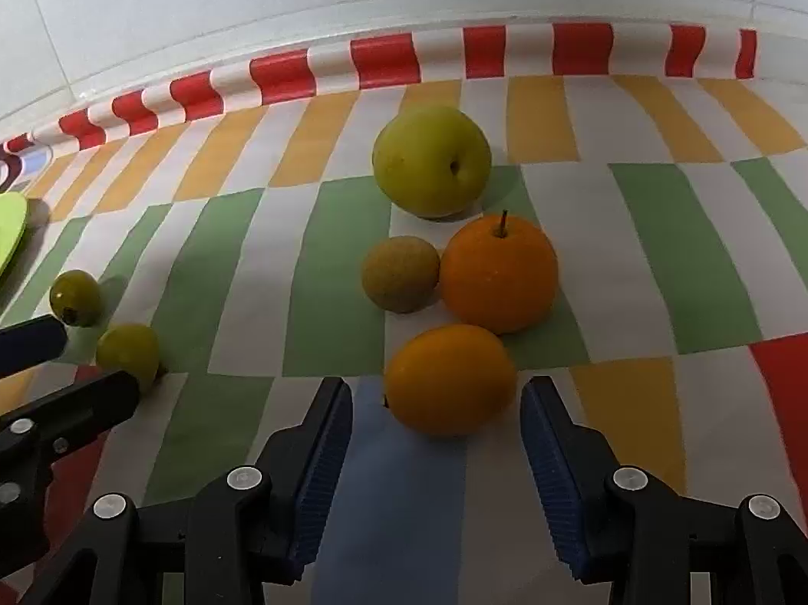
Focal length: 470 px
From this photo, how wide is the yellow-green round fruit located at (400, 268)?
Approximately 0.028 metres.
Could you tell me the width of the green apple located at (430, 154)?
Approximately 0.049 metres.
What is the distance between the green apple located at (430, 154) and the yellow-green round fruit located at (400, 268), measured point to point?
Approximately 0.050 metres.
